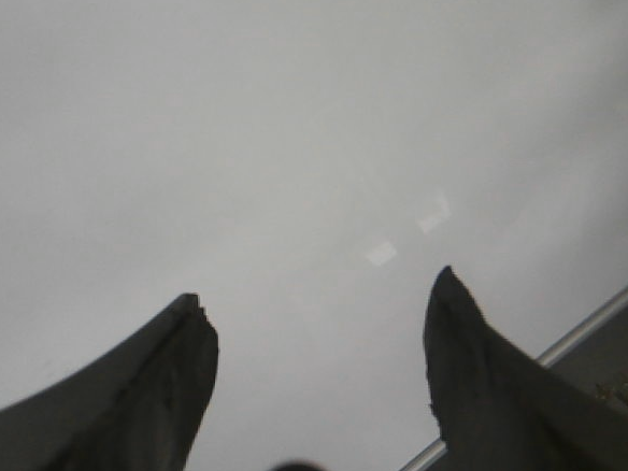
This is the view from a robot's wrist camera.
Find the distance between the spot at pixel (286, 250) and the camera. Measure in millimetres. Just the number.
314
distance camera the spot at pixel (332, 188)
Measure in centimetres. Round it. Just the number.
31
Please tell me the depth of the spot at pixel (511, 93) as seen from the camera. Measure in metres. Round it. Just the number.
0.33
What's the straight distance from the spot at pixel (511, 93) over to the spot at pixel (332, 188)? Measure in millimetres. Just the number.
131
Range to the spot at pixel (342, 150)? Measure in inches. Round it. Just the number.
12
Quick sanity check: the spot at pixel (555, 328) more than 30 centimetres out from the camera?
yes
